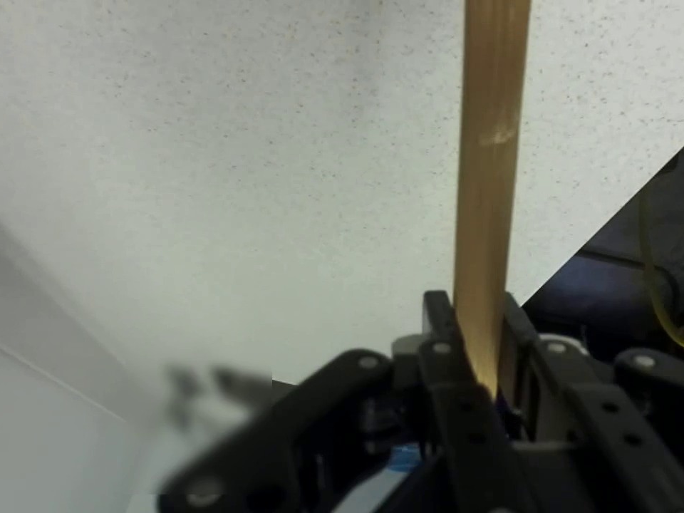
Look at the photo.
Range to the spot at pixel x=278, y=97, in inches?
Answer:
~12.8 in
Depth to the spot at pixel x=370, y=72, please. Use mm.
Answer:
~290 mm
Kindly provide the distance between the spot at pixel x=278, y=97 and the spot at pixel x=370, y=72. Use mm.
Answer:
~64 mm
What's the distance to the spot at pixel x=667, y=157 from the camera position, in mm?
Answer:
~284 mm
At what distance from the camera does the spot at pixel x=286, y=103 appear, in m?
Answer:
~0.327 m
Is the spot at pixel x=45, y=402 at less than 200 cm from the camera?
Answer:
yes
